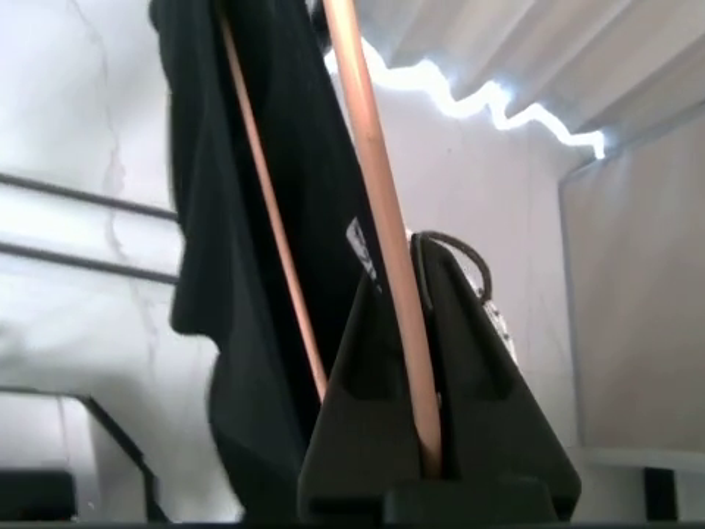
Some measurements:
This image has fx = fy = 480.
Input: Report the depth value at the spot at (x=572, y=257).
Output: 140.4 cm.
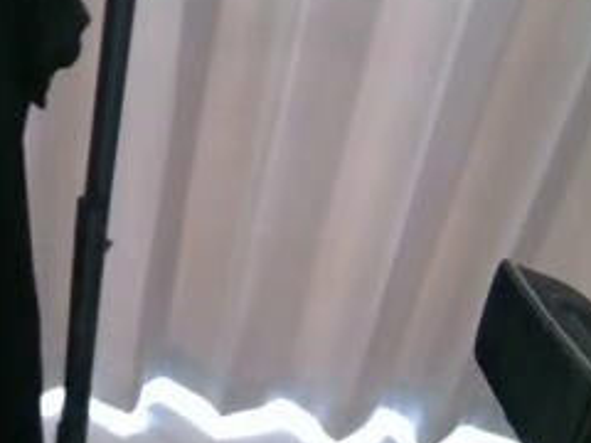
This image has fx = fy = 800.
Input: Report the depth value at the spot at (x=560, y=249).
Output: 146.0 cm.
